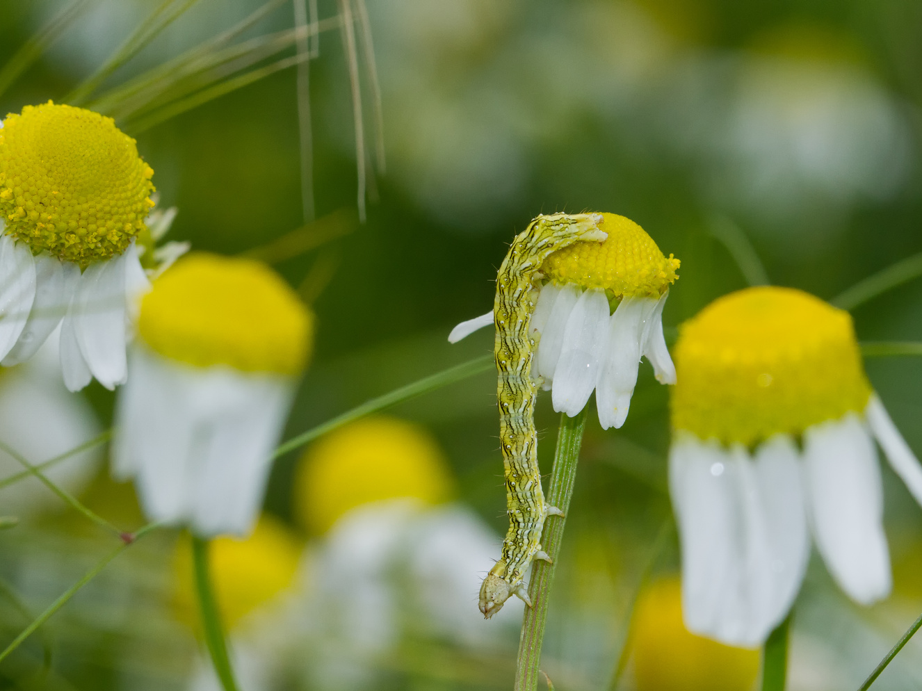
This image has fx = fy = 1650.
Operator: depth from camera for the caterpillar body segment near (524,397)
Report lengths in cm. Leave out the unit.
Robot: 7.7
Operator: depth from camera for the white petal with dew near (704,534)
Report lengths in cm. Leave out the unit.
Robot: 8.7
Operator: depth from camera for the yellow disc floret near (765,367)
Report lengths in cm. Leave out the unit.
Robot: 8.7
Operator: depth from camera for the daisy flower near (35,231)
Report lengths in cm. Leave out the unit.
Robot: 7.5
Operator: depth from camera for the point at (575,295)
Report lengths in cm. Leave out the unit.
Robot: 7.4
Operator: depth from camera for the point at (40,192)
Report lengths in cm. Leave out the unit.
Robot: 7.4
